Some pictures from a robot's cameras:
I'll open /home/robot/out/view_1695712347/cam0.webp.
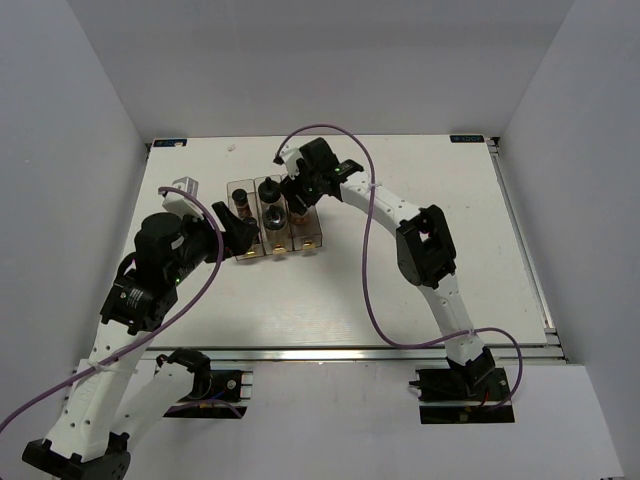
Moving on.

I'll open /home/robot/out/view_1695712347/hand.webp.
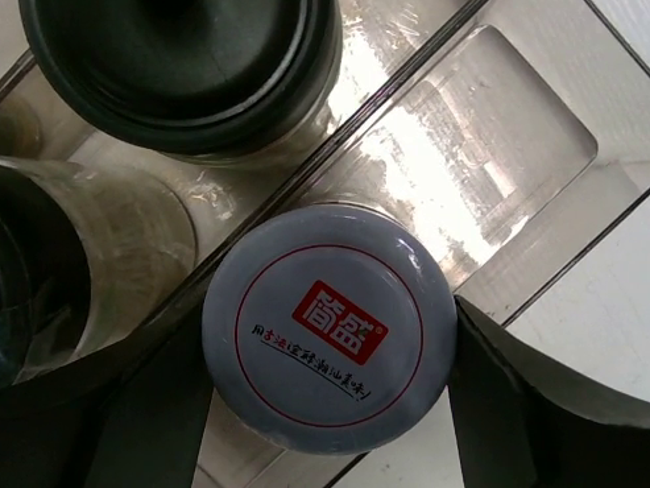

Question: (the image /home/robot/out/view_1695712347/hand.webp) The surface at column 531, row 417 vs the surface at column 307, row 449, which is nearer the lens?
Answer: surface at column 531, row 417

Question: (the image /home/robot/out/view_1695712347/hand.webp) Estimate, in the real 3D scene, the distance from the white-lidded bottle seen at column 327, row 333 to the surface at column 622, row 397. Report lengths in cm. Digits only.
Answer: 6.4

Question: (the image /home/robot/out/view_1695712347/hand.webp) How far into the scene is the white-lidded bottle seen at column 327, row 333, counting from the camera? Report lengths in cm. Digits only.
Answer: 12.1

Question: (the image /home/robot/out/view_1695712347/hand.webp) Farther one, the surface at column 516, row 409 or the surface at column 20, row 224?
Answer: surface at column 20, row 224

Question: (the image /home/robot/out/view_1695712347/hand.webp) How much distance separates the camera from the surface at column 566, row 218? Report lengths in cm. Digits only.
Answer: 20.9

